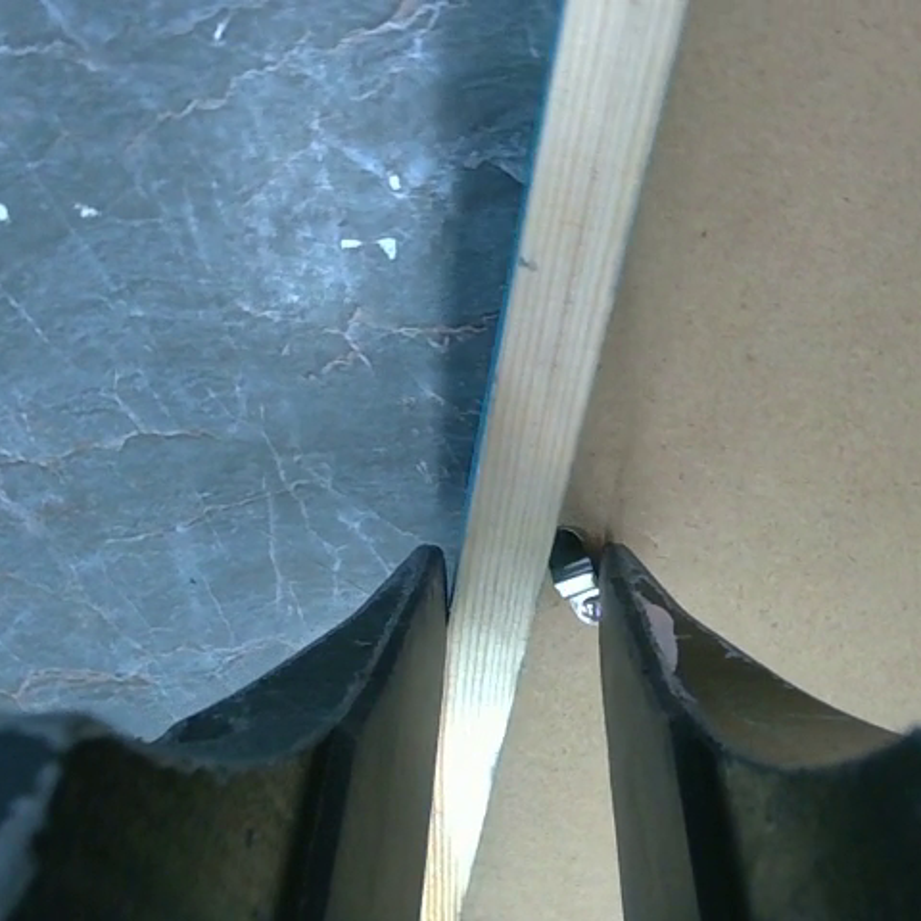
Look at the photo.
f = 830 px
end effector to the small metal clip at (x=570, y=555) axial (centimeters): 0.8
